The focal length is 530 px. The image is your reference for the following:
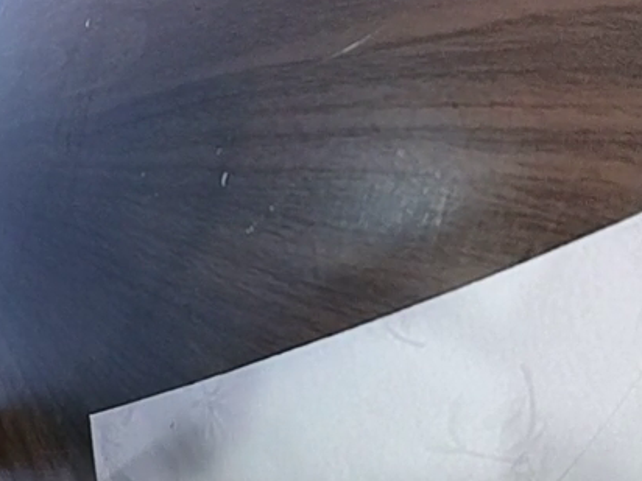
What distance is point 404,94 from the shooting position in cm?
9.4

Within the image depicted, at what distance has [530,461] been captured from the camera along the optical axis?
2.63 inches

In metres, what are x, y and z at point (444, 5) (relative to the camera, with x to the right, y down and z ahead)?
(0.024, -0.044, 0.090)

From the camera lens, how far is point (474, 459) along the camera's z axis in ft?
0.24

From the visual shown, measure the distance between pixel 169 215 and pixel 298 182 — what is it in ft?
0.16

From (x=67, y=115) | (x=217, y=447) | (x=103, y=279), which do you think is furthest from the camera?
(x=67, y=115)

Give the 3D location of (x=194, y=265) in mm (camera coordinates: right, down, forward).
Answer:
(-31, 6, 127)

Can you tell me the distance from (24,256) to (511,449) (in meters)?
0.23

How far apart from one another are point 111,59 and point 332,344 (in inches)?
6.07

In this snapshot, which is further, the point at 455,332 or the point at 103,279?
the point at 103,279

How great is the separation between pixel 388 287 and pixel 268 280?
3.0cm

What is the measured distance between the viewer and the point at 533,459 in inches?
2.62

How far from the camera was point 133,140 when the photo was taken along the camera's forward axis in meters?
0.16

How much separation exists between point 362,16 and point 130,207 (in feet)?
0.30

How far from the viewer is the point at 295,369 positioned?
99 mm

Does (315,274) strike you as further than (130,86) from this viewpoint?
No

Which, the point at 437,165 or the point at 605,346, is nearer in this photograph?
the point at 605,346

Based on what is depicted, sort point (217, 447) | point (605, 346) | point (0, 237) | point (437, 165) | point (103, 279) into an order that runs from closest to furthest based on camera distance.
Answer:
1. point (605, 346)
2. point (437, 165)
3. point (217, 447)
4. point (103, 279)
5. point (0, 237)

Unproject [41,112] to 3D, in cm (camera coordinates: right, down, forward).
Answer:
(-14.2, -6.9, 24.1)

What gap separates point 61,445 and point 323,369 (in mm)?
131

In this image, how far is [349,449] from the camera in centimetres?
8.7

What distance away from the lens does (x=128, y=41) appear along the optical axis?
0.590ft

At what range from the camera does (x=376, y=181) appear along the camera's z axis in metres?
0.10
